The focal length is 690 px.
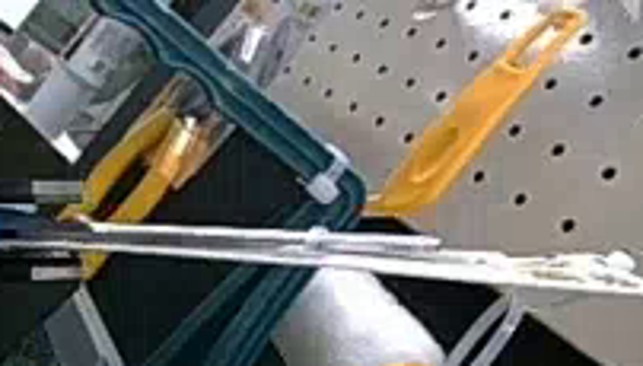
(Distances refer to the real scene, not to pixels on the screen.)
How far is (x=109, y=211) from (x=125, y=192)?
0.016 meters

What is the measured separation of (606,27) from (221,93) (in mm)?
229

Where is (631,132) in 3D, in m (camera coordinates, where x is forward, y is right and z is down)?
(0.300, 0.137, -0.022)

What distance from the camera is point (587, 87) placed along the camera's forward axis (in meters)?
0.328

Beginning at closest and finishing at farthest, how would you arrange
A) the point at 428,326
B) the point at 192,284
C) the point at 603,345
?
the point at 603,345 → the point at 428,326 → the point at 192,284

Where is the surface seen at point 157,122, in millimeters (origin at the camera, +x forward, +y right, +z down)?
(369, -85, -31)

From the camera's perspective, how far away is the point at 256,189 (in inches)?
18.68

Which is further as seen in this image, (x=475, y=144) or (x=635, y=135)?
(x=635, y=135)

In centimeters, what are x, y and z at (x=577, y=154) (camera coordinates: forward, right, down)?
(31.2, 11.8, -1.3)

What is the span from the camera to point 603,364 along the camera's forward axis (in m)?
0.255

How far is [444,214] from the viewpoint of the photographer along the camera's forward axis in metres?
0.345

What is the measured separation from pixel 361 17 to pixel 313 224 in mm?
283

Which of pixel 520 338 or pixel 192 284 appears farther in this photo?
pixel 192 284

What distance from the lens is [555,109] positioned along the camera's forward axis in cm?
33.3

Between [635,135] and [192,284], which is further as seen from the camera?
[192,284]

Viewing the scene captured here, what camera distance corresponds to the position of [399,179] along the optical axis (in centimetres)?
24.5

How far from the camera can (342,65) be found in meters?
0.463

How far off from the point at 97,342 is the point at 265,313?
99 mm

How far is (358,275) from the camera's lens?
23.7 centimetres

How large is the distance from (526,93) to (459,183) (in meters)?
0.057

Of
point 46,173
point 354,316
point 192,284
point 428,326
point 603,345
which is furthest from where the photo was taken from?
point 192,284

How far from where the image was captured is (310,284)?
23.3cm

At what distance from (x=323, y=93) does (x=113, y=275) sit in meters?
0.216
